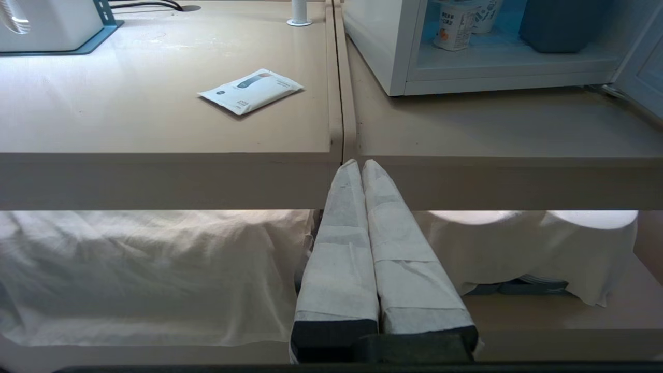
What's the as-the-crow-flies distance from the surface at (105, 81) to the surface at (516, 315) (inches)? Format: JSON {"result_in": 36.8}
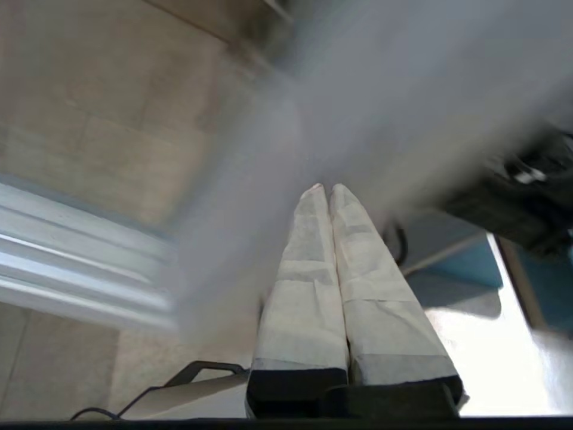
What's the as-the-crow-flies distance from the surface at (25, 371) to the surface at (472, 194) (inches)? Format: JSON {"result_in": 41.2}
